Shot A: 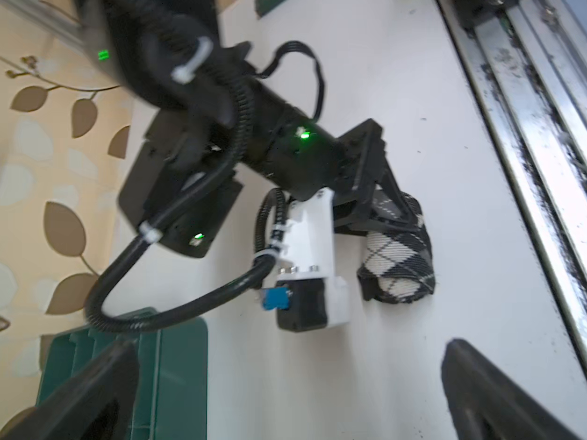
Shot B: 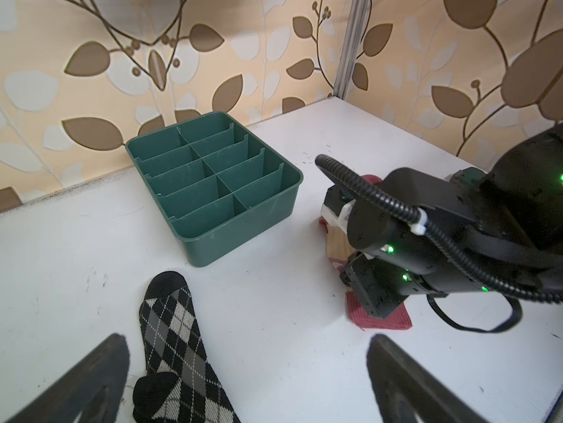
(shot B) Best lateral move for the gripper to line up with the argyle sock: left.
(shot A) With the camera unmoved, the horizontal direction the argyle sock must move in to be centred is left.
